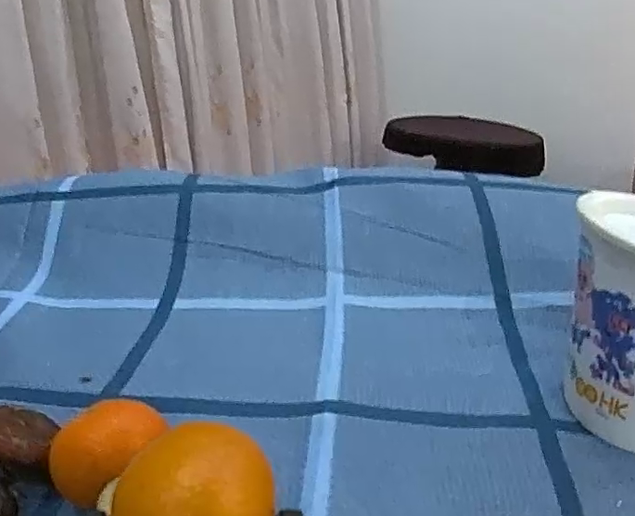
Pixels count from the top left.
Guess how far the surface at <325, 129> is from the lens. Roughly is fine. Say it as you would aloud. Seven feet
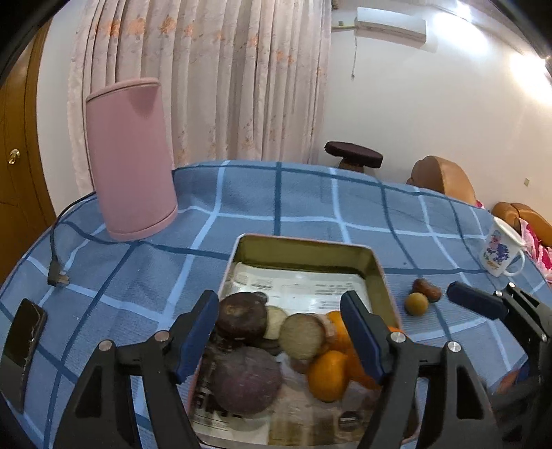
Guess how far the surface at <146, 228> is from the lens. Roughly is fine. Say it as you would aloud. One foot
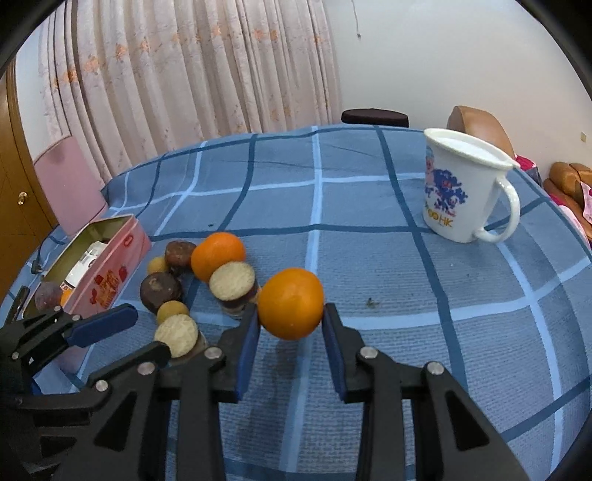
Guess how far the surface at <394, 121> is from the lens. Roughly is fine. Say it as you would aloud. Five feet
